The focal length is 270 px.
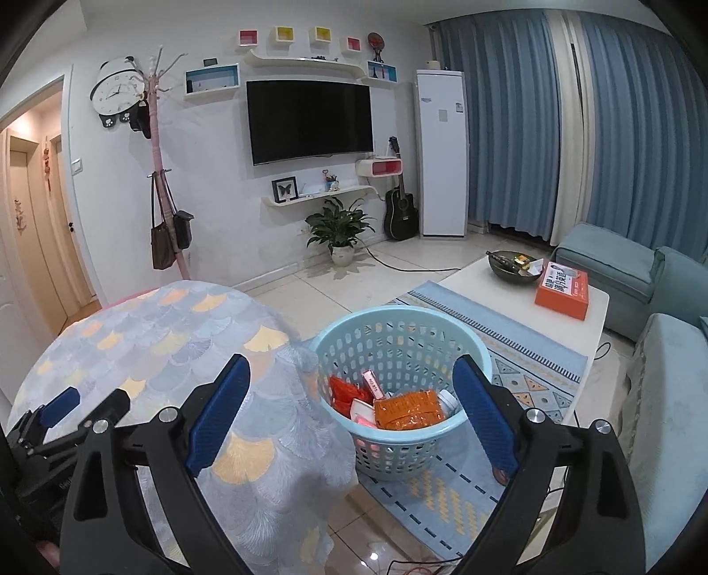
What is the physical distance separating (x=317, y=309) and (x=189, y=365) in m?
1.422

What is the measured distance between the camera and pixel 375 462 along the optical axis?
354 millimetres

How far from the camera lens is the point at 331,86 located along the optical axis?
1.702m

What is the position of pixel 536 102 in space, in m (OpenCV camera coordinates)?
(1.666, -1.693, 1.625)

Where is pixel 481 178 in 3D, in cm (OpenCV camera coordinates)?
(129.7, -110.7, 240.0)

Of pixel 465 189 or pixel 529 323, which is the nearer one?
pixel 529 323

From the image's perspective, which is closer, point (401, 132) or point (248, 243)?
point (248, 243)

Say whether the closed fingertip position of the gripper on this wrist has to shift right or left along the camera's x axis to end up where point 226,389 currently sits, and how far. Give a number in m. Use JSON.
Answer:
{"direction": "left", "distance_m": 0.046}

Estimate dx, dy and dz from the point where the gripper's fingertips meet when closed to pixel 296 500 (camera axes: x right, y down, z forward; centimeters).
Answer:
(-4.5, 12.6, 2.9)

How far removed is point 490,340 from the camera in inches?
28.90

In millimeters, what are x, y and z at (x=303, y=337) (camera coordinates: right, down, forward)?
(-277, 271, 1461)

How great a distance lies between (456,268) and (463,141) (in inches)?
48.07

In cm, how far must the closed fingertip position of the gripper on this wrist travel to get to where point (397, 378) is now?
44.2

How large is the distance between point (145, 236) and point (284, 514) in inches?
72.64

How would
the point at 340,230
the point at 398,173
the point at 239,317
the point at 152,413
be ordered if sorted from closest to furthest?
1. the point at 152,413
2. the point at 239,317
3. the point at 340,230
4. the point at 398,173

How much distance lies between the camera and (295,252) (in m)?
2.132

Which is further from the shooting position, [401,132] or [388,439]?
[401,132]

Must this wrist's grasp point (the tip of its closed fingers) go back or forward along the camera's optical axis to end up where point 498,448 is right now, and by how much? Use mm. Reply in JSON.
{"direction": "back", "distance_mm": 65}

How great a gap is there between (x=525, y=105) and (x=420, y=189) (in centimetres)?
140.4

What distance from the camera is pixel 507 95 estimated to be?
1.798m

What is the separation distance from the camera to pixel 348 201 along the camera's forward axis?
7.469ft

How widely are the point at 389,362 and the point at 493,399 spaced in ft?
1.506

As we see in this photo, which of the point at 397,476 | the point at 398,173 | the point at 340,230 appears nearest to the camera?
the point at 397,476

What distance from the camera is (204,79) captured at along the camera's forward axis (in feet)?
3.859

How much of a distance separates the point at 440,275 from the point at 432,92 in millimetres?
1699

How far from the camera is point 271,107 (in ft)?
4.997

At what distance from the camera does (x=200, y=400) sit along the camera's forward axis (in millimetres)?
73
